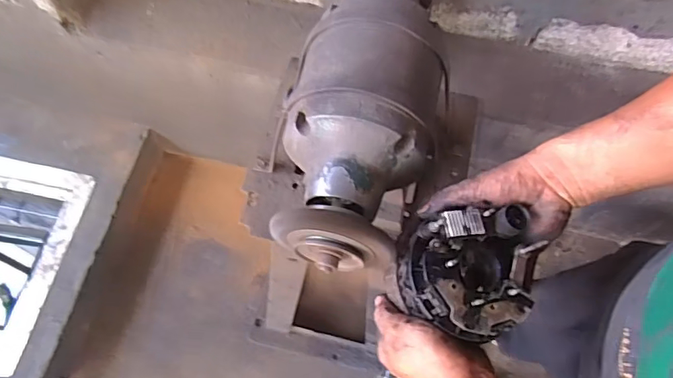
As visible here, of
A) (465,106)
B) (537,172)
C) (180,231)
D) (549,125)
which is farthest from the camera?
(180,231)

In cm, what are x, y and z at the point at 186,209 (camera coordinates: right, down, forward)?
(-46.2, 6.2, 149.8)

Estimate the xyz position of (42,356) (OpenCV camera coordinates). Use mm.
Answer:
(-696, 397, 1155)

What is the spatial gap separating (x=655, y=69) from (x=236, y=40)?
36.68 inches

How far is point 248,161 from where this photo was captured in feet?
4.758

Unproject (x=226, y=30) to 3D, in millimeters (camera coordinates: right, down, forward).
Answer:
(-250, -359, 1107)

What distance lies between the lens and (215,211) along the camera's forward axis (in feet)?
4.950

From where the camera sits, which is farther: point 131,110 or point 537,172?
point 131,110

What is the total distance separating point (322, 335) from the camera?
1.308 metres

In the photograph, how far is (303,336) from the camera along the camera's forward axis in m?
1.312

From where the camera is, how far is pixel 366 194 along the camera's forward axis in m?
0.486

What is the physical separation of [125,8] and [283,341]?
35.89 inches

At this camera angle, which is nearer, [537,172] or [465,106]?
[537,172]

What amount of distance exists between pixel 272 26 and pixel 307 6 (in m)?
0.093

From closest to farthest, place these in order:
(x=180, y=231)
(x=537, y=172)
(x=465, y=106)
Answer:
(x=537, y=172)
(x=465, y=106)
(x=180, y=231)

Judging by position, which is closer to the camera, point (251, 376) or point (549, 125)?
point (549, 125)

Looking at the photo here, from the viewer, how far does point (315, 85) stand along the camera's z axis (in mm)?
504

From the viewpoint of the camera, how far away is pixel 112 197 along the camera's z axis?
1352mm

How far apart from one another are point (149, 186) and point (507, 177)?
121.6cm

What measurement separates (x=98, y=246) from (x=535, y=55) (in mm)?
1182

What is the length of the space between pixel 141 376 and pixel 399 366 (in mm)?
1031

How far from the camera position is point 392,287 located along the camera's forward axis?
49.0cm

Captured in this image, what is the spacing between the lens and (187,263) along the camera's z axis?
1.375 meters
